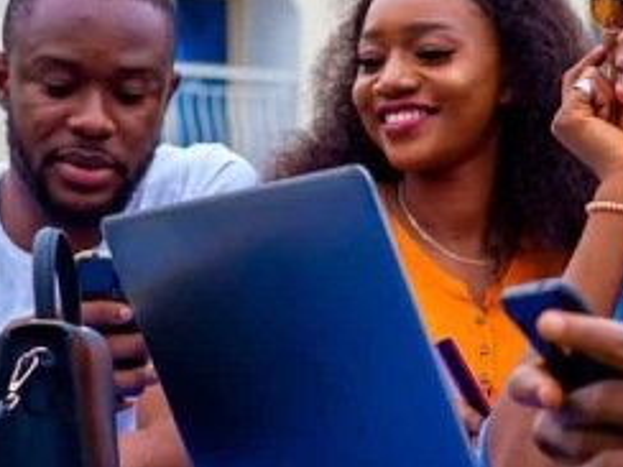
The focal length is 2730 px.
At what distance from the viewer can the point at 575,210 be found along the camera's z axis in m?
4.23

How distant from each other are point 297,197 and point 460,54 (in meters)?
2.10

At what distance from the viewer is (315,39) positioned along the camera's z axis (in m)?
21.3

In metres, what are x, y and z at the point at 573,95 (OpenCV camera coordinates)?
(0.33, -0.18, 3.46)

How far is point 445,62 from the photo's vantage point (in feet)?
13.9

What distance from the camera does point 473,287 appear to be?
419cm

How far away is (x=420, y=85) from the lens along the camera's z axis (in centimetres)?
420

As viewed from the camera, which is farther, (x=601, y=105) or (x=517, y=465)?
(x=601, y=105)

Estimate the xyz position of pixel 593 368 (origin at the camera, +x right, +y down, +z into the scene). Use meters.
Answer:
(0.19, 0.09, 1.88)

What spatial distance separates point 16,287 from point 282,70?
1749 centimetres

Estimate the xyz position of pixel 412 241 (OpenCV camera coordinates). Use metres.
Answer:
(0.16, 0.01, 4.22)

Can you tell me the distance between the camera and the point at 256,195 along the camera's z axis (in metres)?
2.19

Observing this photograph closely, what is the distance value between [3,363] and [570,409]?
0.60 meters

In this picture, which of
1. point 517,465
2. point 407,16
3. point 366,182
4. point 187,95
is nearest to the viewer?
point 366,182

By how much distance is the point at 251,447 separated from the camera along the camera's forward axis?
2406 mm

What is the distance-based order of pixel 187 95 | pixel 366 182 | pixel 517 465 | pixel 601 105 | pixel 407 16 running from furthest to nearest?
pixel 187 95
pixel 407 16
pixel 601 105
pixel 517 465
pixel 366 182

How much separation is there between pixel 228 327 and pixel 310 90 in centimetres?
260

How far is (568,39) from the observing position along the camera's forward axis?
4.32 metres

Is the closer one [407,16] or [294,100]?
[407,16]

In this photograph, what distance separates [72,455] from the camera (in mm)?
2284

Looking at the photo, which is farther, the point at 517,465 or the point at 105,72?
the point at 105,72

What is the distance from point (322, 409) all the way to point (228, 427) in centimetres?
15

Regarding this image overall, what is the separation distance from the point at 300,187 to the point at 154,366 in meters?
0.36
